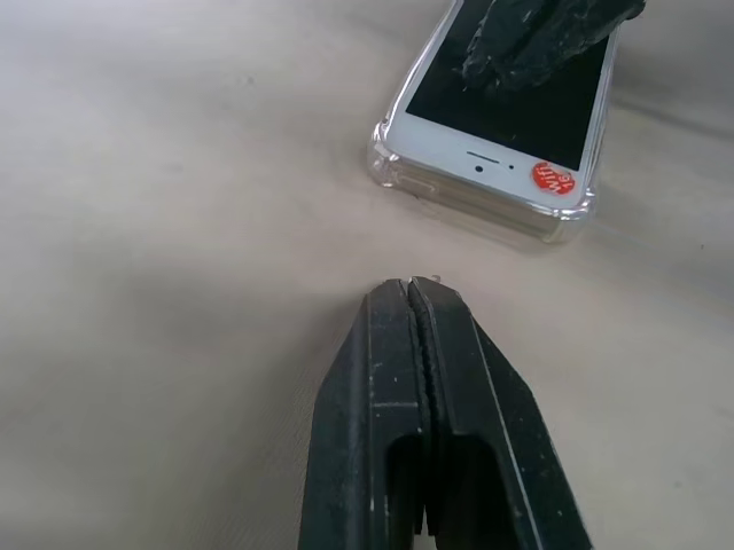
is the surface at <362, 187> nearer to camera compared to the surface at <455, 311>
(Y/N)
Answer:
N.
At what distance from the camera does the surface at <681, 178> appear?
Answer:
~13.3 cm.
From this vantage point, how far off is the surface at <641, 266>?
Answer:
~12.2 cm.
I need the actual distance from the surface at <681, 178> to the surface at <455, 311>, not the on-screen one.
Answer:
~10.4 cm.
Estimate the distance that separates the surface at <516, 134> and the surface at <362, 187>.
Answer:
~4.4 cm.
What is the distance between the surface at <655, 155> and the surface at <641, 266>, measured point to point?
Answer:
~3.9 cm.
